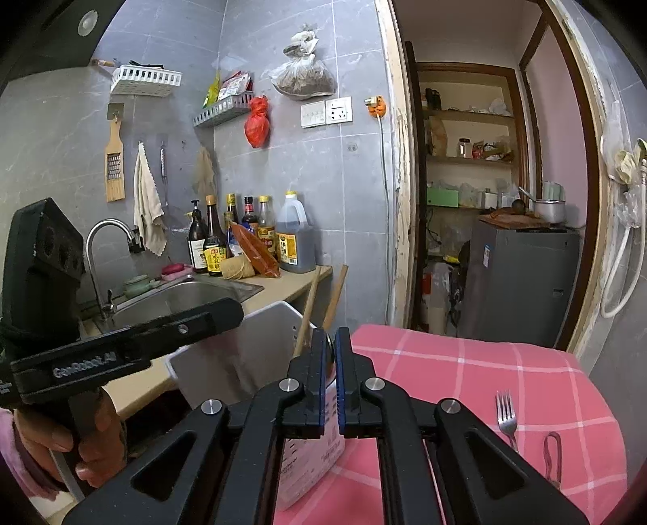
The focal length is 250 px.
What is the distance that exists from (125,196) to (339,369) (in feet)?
2.907

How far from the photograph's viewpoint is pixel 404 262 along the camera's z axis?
72.1 centimetres

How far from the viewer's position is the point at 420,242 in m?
1.450

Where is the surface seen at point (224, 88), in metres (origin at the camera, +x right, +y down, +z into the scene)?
(-0.375, -0.691, 0.684)

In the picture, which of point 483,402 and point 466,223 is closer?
point 483,402

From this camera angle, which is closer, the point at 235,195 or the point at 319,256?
the point at 319,256

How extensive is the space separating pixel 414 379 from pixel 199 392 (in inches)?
11.01

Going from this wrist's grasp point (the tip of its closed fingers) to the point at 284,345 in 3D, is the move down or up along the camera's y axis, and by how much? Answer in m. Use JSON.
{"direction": "down", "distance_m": 0.028}

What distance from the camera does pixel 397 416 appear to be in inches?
2.40

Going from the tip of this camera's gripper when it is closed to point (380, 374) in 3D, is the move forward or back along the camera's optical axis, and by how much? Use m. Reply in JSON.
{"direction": "forward", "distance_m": 0.202}

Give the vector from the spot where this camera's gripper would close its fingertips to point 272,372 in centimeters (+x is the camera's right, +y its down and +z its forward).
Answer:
(-4.8, 5.3, 7.8)

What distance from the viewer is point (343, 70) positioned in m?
0.586

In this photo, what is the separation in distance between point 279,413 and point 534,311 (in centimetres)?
126.9

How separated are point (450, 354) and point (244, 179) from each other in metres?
0.882

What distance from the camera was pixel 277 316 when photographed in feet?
0.683

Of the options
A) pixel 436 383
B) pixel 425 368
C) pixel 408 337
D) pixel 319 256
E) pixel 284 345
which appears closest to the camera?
pixel 284 345

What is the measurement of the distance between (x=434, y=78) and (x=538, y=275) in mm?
1692

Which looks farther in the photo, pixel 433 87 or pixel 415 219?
pixel 433 87

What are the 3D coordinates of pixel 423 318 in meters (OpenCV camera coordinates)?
(0.694, 0.321, 1.629)

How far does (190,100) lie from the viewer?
722mm

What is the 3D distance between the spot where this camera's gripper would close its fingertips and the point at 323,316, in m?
0.768

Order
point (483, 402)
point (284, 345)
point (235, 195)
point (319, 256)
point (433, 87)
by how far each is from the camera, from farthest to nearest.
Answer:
point (433, 87) > point (235, 195) > point (319, 256) > point (483, 402) > point (284, 345)

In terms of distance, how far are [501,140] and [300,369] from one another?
85.80 inches

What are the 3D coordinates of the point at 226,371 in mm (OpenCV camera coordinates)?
(-76, 77, 171)

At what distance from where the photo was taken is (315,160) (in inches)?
28.71

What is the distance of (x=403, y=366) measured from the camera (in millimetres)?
339

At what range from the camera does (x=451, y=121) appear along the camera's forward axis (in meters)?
1.534
